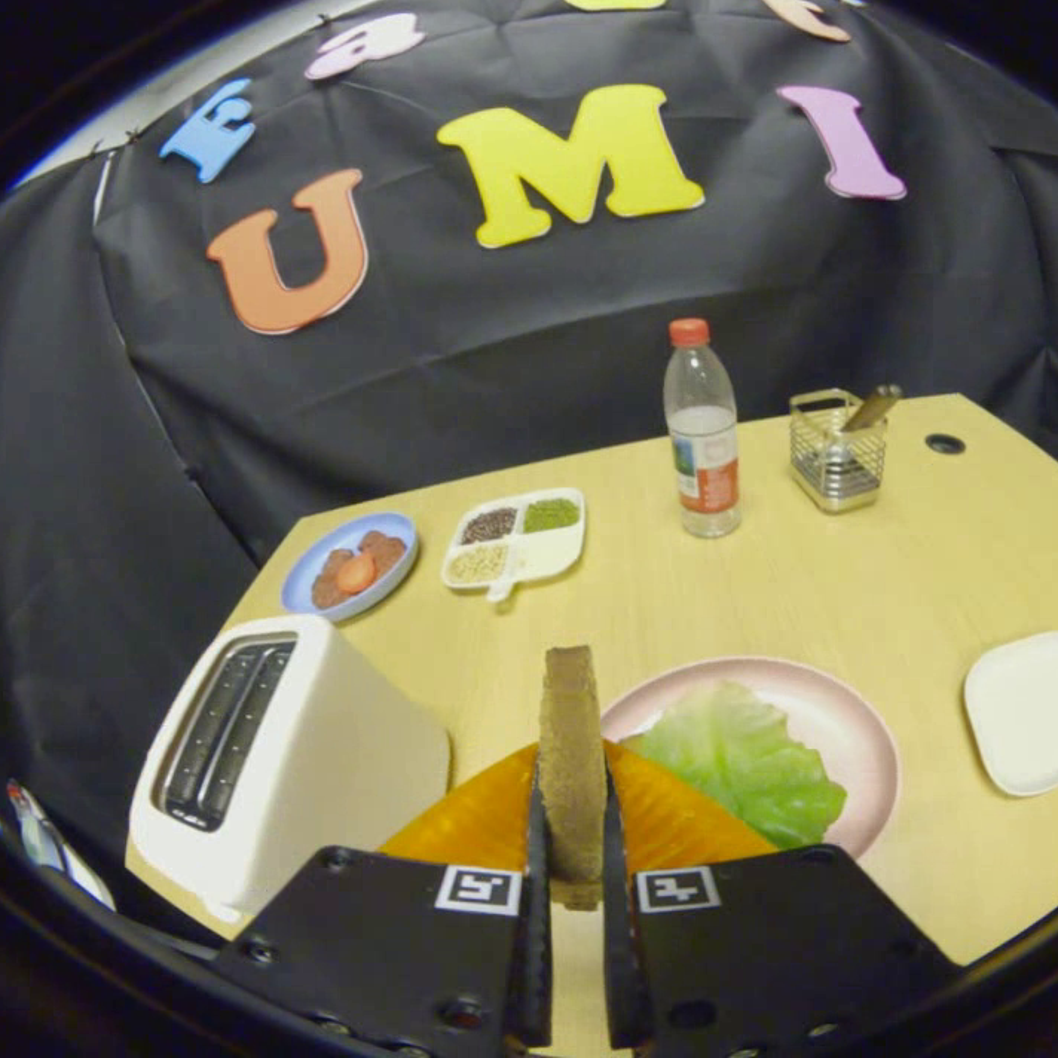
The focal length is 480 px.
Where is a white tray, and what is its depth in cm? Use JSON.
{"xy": [540, 555], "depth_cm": 49.8}
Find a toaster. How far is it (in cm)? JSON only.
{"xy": [296, 766], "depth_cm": 16.2}
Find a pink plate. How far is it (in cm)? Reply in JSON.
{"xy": [837, 725], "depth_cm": 25.8}
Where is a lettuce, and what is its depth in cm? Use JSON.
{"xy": [785, 810], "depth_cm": 18.8}
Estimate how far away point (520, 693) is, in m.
0.367
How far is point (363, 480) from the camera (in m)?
0.821
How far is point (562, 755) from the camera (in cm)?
11.5
